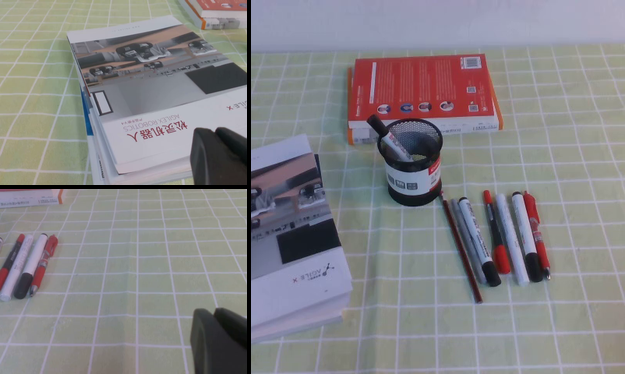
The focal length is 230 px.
Any idea how far the red pen at (44,262) is from the green checked tablecloth at (135,281)?
Options: 24 centimetres | 9 centimetres | 5 centimetres | 14 centimetres
Answer:
14 centimetres
Out of the green checked tablecloth at (135,281) and pixel (101,353), which one is the farther away?
Options: pixel (101,353) | the green checked tablecloth at (135,281)
Answer:
the green checked tablecloth at (135,281)
Which is farther out, pixel (191,352) or the red pen at (44,262)?
Options: the red pen at (44,262) | pixel (191,352)
Answer:
the red pen at (44,262)
Could you estimate how far pixel (65,339) is from the camera?
Options: 26 centimetres | 13 centimetres | 52 centimetres
Answer:
26 centimetres
What is the direct line distance between pixel (246,307) and pixel (191,352)?
Options: 5 centimetres | 9 centimetres
Answer:
9 centimetres
Tell me how far into the scene pixel (56,354) sits, measured from the camera.
Options: 50 centimetres | 25 centimetres
Answer:
25 centimetres
Length of the straight line joining pixel (147,324) and pixel (82,243)?
Options: 20 centimetres | 11 centimetres
Answer:
20 centimetres
